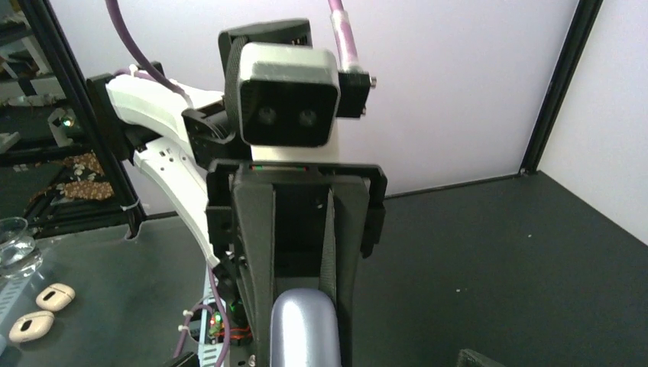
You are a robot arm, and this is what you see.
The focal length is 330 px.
The scene depth at the surface at (x=365, y=196) is 0.170 meters.
The scene depth at the surface at (x=335, y=265) is 0.151 meters.
The scene depth at the surface at (x=514, y=285) is 0.569 meters.
The scene depth at the surface at (x=429, y=144) is 0.817 meters.
The scene depth at the surface at (x=172, y=219) is 0.752 meters.
